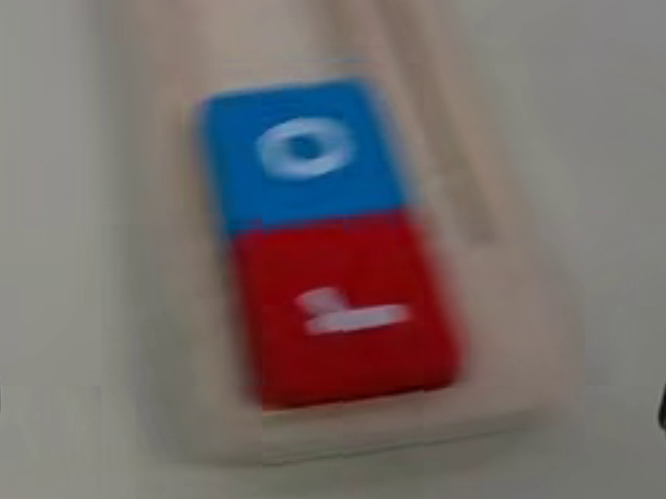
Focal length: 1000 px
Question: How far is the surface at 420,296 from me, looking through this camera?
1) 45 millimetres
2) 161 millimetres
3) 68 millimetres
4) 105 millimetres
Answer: 2) 161 millimetres

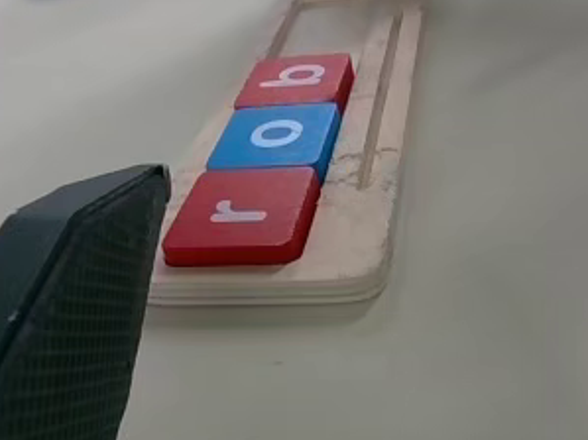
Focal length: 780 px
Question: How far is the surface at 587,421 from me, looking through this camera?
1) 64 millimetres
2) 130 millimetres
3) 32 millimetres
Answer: 2) 130 millimetres

